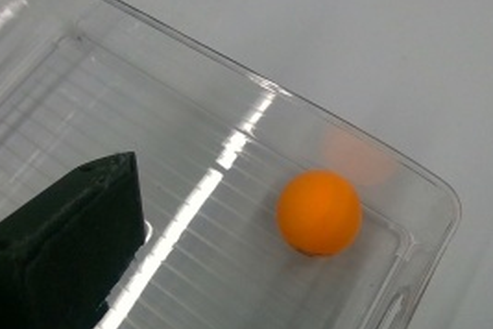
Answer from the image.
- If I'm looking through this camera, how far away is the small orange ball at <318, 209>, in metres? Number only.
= 0.176
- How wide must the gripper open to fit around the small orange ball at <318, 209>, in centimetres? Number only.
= 3.8
